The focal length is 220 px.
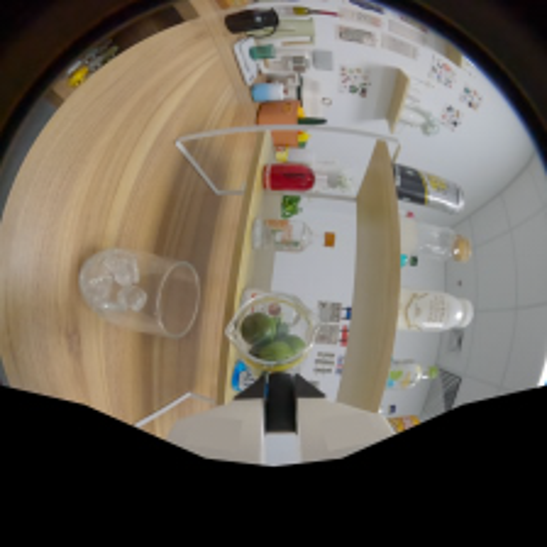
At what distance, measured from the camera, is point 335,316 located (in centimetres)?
195.1

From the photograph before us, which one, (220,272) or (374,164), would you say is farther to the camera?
(220,272)

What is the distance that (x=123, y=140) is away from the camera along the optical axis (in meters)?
0.171

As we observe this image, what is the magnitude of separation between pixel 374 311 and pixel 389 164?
187mm

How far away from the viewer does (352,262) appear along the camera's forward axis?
2.006m

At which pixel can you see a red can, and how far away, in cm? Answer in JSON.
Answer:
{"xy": [291, 179], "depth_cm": 25.8}

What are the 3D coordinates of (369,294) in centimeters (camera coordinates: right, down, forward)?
(13.3, 2.7, 27.4)

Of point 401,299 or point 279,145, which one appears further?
point 279,145

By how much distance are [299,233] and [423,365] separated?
7.866ft

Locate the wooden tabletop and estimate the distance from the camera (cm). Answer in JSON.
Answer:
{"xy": [111, 184], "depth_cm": 17.9}

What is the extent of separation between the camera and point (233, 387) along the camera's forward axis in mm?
220

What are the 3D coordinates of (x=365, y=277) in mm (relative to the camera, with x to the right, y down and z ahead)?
(142, 3, 311)

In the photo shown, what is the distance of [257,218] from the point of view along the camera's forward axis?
25.1 centimetres

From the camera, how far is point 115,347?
0.212 metres

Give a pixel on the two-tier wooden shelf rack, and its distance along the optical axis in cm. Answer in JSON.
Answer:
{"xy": [367, 245], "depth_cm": 31.1}

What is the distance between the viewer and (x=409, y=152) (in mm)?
971

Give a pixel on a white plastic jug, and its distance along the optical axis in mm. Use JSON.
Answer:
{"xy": [433, 311], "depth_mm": 195}

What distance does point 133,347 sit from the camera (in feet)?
0.812

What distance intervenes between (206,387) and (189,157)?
1.804 ft

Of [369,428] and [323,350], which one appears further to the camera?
[323,350]

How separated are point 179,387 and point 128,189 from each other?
382 mm
